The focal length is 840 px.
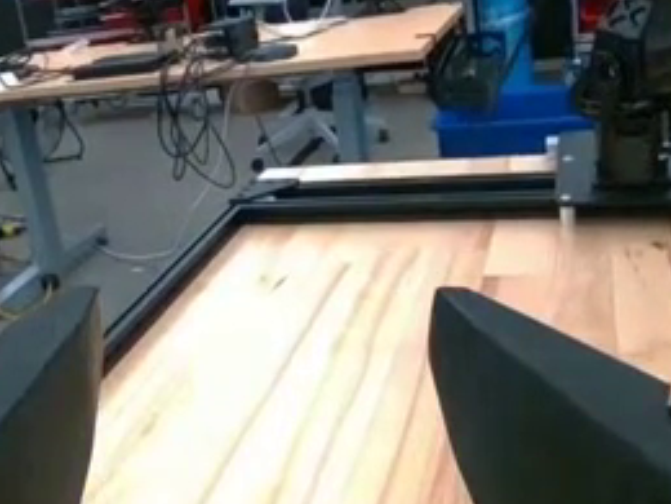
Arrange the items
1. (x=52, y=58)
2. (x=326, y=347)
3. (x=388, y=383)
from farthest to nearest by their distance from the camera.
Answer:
(x=52, y=58)
(x=326, y=347)
(x=388, y=383)

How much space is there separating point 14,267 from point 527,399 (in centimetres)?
335.2

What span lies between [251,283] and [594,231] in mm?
291

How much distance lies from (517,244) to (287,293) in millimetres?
199

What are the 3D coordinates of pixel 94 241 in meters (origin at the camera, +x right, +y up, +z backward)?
(-0.973, 0.039, -3.272)

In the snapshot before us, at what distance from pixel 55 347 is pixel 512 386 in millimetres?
47

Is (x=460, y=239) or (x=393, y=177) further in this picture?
(x=393, y=177)

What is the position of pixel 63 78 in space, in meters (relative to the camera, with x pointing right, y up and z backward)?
(-0.823, 0.522, -2.411)

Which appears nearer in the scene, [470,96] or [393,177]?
[393,177]

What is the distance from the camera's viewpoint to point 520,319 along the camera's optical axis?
9.8 centimetres

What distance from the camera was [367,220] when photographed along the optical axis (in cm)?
83.1

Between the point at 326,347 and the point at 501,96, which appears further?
the point at 501,96

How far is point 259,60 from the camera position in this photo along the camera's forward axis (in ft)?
7.41

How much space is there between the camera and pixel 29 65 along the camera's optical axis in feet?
8.89

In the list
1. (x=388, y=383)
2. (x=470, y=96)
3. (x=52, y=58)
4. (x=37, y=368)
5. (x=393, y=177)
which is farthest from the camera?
(x=52, y=58)

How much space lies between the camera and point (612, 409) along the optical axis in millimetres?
76

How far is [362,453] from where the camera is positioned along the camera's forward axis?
1.610 feet

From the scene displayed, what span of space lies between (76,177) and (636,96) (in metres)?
3.77

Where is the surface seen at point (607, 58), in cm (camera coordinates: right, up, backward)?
(22.1, 16.1, -72.2)

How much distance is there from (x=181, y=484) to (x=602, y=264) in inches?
14.85

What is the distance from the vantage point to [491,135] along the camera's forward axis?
2460mm

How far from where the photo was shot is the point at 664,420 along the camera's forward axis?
0.07 metres

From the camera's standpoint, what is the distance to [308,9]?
3.03 metres
